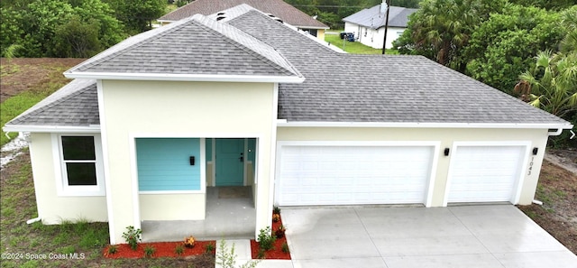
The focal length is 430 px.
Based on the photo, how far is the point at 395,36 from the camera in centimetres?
5228

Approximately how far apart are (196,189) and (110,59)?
3593 millimetres

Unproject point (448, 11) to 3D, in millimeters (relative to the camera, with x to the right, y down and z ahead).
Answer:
(9749, -7470, 26047)

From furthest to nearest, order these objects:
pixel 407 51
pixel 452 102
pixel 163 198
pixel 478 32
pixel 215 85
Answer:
pixel 407 51 → pixel 478 32 → pixel 452 102 → pixel 163 198 → pixel 215 85

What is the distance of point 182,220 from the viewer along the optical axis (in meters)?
10.1

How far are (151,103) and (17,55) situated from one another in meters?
30.8

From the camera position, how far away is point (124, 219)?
9.02 metres

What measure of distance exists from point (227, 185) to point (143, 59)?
519 centimetres

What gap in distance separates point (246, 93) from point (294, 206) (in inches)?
163

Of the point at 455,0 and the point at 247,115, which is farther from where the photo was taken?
the point at 455,0

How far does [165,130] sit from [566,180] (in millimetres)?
13294

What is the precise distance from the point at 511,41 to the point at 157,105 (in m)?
18.8

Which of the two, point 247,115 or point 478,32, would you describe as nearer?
point 247,115

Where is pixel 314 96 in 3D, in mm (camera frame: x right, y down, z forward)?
(691, -1018, 11492)

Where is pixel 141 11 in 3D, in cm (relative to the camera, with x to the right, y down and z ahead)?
(-1719, -1430, 4988)

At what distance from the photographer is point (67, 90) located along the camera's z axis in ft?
37.9

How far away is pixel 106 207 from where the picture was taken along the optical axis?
10031 millimetres

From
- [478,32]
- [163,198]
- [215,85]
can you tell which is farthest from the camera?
[478,32]

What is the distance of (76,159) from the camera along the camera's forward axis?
9727mm

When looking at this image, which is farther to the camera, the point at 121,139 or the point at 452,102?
the point at 452,102

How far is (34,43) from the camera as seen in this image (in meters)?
34.1

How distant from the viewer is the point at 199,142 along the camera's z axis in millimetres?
9656

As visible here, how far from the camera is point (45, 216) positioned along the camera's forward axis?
9.93m
